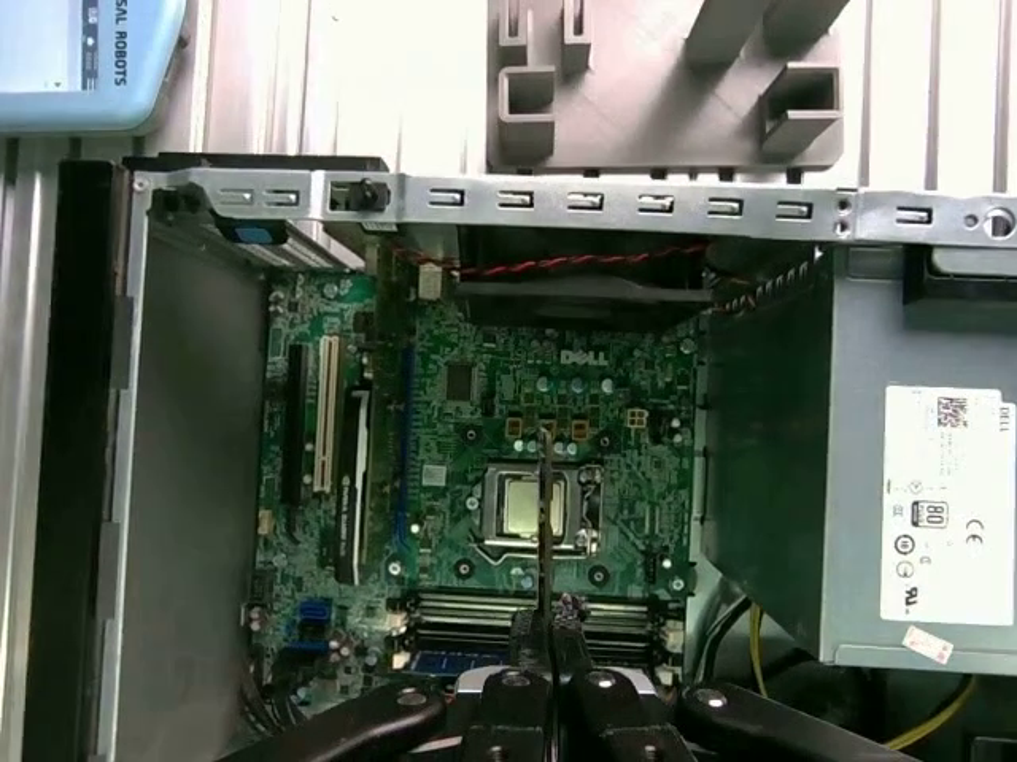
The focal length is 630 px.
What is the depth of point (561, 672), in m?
0.127
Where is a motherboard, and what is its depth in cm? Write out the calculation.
Location: (407, 411)
Edges: (261, 484), (690, 495)
Span in the image = sqrt((690 - 261)^2 + (495 - 484)^2) = 429 px
True span: about 24.2 cm
Depth = focal length * true span / span in the image = 630 * 24.2 / 429 = 35.5 cm
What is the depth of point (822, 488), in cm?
21.2
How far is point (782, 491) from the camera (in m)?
0.246
